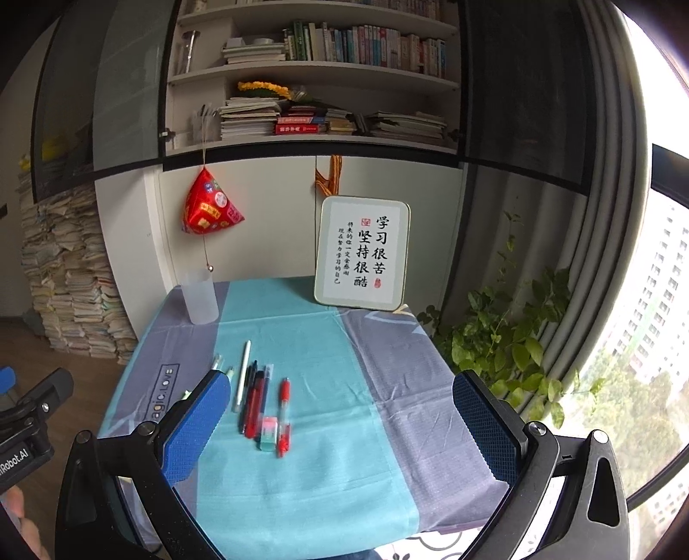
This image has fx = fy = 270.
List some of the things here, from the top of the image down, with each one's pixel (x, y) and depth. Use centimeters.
1. paper stack: [240, 116], 65.8 cm
2. book: [305, 119], 67.6 cm
3. paper stack: [420, 127], 82.3 cm
4. book: [280, 129], 67.9 cm
5. translucent plastic cup: [197, 288], 45.8 cm
6. red pen: [254, 403], 34.1 cm
7. red pen: [284, 427], 31.6 cm

